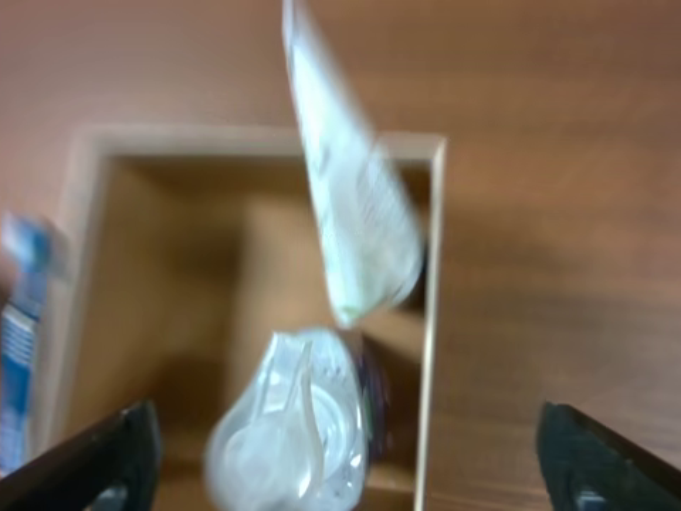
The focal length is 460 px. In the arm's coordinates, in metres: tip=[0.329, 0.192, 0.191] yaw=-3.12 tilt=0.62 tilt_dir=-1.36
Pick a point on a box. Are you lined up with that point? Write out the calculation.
Box: at (192, 267)
Spot straight below the gripper: (403, 365)
Error right in the picture ≈ -0.146 m
Error up in the picture ≈ 0.064 m
Picture right, in the arm's axes = (cos(yaw), sin(yaw)) = (cos(-3.12), sin(-3.12)) = (-1.000, -0.022)
Picture up, in the arm's axes = (-sin(yaw), cos(yaw)) = (0.022, -1.000)
Move = error right × picture right + error up × picture up = -0.146 × (-1.000, -0.022) + 0.064 × (0.022, -1.000) = (0.147, -0.061) m
New position = tip + move = (0.329, 0.192) + (0.147, -0.061) = (0.476, 0.131) m
Length of the move = √(0.147² + (-0.061)²) = 0.159 m
Lined up (within 0.02 m)? 0.159 ≥ 0.02, so no
